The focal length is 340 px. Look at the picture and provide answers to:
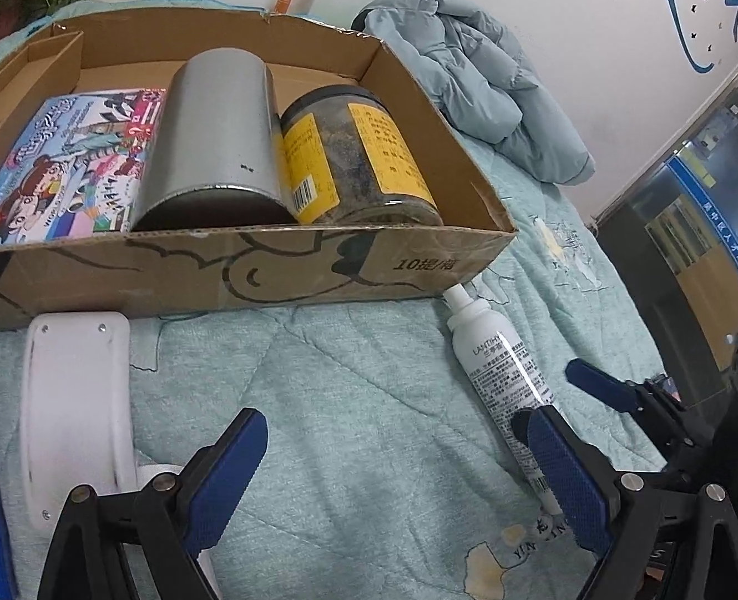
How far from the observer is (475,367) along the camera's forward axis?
0.213 m

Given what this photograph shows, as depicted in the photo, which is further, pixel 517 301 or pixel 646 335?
pixel 646 335

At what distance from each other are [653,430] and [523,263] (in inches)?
8.87

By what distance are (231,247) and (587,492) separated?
151mm

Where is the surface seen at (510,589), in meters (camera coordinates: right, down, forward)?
(0.086, 0.183, 0.143)

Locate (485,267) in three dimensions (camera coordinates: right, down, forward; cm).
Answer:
(8.4, -2.4, 23.8)

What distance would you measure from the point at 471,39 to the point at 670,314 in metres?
2.257

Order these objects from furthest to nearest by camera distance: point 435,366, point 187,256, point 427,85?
point 427,85 → point 435,366 → point 187,256

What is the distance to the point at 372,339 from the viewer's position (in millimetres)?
212

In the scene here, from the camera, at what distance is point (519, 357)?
204 millimetres

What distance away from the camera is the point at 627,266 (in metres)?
1.905

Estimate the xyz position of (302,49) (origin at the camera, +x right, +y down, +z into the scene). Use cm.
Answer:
(-9.1, -31.9, 34.3)

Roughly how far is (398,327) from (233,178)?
0.144 m

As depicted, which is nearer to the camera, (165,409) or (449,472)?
(165,409)

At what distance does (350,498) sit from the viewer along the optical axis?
15.3 cm

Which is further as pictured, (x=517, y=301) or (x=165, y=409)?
(x=517, y=301)

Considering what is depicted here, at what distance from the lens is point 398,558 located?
5.54 inches

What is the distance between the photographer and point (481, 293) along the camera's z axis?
0.274 meters

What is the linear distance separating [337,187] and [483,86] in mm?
431

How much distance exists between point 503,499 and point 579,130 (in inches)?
66.93

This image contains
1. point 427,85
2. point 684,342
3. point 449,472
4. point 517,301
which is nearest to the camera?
point 449,472

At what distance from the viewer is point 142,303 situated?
145 millimetres

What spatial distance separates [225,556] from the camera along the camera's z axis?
11.3cm
